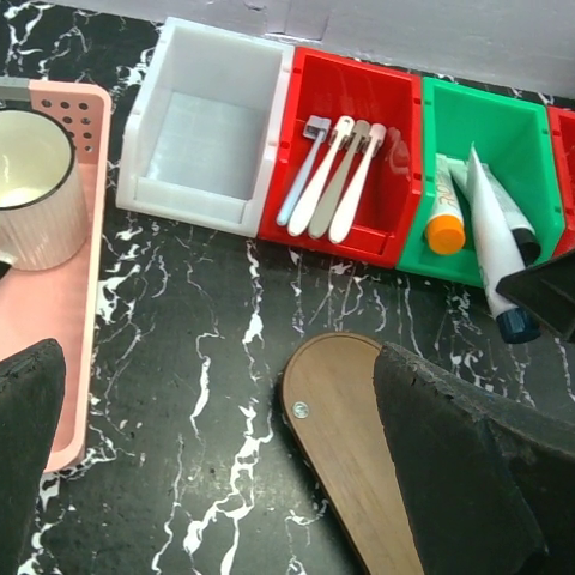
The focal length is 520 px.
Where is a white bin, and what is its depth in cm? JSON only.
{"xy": [205, 114], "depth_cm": 51.8}
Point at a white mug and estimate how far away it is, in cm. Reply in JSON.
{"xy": [12, 176], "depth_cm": 38.7}
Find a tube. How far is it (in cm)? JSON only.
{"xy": [498, 254], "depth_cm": 39.7}
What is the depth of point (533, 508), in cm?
7.2
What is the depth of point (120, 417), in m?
0.38
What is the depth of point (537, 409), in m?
0.42
